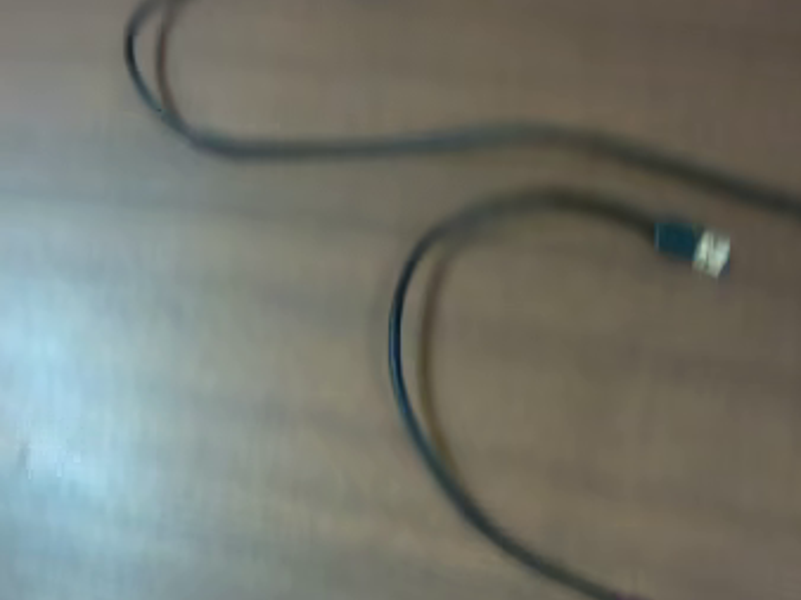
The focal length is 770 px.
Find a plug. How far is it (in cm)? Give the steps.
Location: (688, 243)
Opposite edges: (654, 230), (729, 260)
Size in the image = sqrt((729 - 654)**2 + (260 - 230)**2) = 81 px
True size ~ 3.5 cm
Distance = focal length * true size / size in the image = 770 * 3.5 / 81 = 33.3 cm
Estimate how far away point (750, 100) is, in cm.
36.6
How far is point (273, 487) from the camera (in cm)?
36.7
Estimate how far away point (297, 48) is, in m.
0.436
